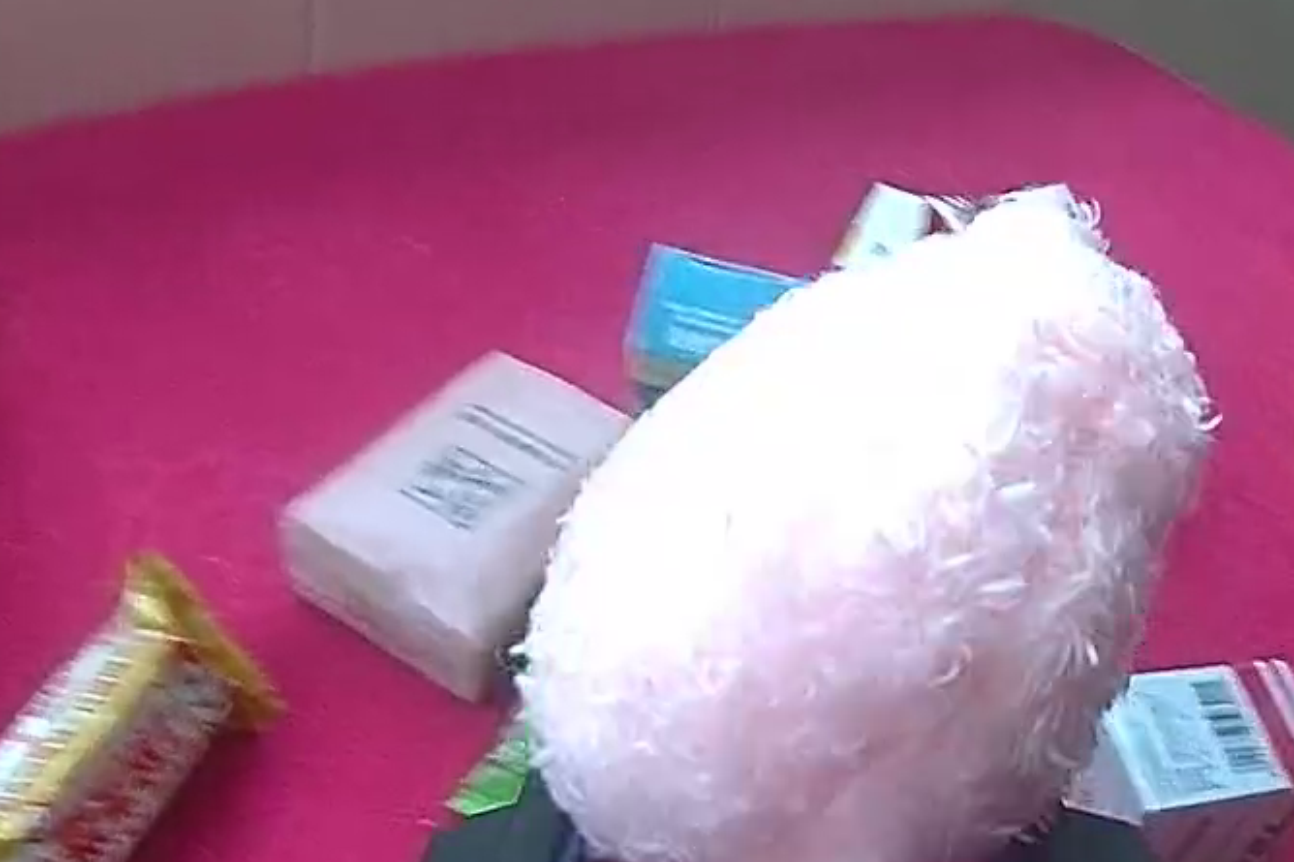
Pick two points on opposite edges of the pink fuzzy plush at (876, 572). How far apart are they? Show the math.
Physical size ≈ 4.2 cm
Edge pixels: (698, 370), (1064, 785)
Size in the image = √((1064 − 698)² + (785 − 370)²) = 553 px
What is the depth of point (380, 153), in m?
0.391
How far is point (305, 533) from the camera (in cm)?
22.3
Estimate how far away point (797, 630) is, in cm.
7.9
